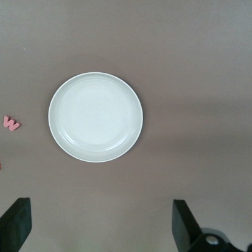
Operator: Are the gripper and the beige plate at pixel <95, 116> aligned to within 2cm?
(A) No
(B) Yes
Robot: A
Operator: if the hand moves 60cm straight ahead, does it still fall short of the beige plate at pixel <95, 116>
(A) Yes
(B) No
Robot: B
